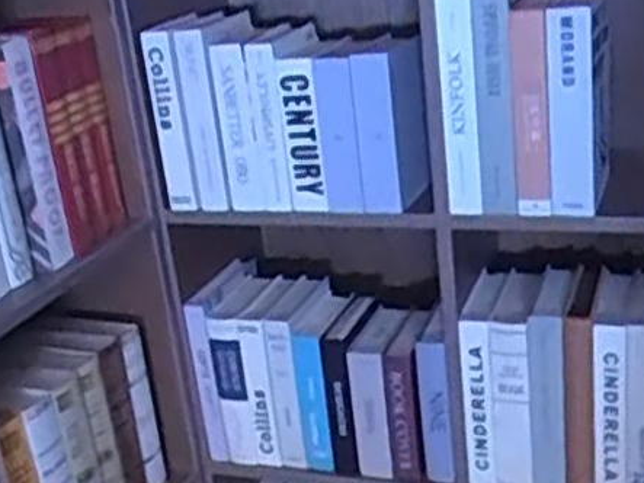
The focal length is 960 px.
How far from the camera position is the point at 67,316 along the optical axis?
1.341m

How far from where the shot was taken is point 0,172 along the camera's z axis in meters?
1.059

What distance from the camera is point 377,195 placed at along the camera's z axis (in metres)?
1.197

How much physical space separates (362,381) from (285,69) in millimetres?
430

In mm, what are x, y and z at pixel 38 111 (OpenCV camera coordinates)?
(-318, -146, 1085)

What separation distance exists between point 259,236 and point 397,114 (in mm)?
436

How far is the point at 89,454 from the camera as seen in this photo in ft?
3.968

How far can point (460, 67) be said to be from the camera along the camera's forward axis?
3.563 feet

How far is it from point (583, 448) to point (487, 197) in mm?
374

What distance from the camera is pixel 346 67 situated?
1.140 meters

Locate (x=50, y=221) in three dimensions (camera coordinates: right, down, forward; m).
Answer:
(-0.318, -0.023, 1.131)

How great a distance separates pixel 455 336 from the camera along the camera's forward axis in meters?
1.254

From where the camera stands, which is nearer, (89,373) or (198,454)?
(89,373)

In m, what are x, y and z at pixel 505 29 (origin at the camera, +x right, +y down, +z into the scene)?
(0.201, -0.232, 1.049)

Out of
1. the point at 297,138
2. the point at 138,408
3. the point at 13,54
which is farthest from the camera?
the point at 138,408

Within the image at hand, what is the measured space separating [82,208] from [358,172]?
1.126ft

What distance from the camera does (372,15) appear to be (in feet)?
4.531

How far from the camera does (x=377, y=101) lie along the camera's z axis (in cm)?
115.0

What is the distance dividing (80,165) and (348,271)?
0.524m

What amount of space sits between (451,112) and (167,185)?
1.296 ft

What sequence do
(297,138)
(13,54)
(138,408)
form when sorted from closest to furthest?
(13,54) < (297,138) < (138,408)

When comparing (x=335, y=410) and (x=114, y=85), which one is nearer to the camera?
(x=114, y=85)

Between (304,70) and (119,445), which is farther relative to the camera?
(119,445)
